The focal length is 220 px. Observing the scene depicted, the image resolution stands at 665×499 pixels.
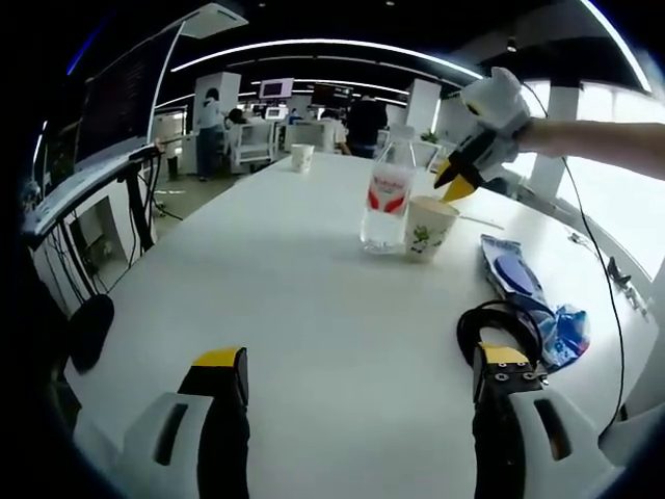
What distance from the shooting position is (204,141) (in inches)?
92.65

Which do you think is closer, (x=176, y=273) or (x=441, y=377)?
(x=441, y=377)

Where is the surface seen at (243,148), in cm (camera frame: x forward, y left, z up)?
(218.9, 131.2, 129.8)

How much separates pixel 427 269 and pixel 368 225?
4.05 inches

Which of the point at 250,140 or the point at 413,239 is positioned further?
the point at 250,140

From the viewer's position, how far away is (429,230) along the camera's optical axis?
274 mm

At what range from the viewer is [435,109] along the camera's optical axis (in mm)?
4114

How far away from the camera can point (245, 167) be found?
7.982 feet

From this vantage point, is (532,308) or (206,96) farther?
(206,96)

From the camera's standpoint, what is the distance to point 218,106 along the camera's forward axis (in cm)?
219.4

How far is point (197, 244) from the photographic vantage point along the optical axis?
262mm

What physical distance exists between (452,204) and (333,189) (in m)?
0.353

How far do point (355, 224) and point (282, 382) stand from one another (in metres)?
0.286

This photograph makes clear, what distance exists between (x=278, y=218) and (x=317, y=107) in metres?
3.119

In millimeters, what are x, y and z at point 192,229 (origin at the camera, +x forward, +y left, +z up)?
(292, 264, 44)

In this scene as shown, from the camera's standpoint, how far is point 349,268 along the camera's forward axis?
0.892 ft

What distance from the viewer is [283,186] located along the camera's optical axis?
49.8cm
